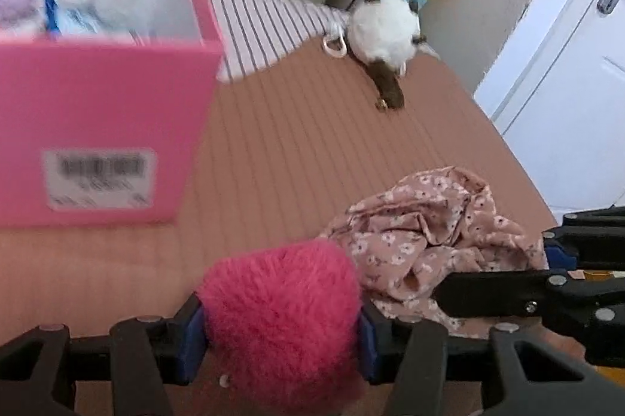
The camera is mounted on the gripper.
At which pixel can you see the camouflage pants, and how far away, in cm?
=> no camouflage pants in view
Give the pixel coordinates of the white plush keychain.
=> (383, 31)
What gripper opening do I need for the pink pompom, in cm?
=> 4.7cm
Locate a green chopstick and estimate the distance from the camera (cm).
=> no green chopstick in view
